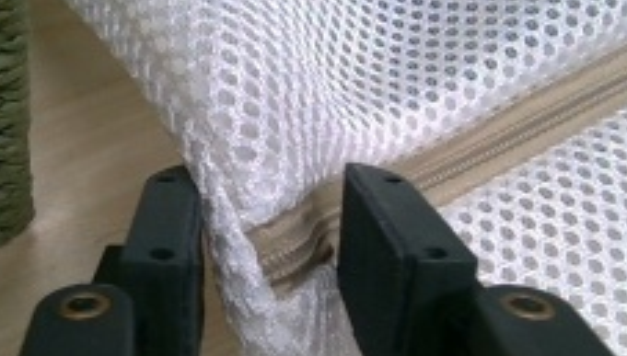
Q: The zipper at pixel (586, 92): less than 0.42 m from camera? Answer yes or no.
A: Yes.
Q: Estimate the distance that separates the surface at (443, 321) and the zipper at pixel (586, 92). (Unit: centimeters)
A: I get 12.3 cm.
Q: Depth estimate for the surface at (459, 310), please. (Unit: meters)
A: Estimated at 0.084 m.
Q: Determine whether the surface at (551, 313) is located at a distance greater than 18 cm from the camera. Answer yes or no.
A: No.
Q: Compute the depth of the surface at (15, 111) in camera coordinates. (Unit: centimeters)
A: Roughly 10.2 cm.
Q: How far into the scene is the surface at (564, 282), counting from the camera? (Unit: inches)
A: 6.1 in from the camera.
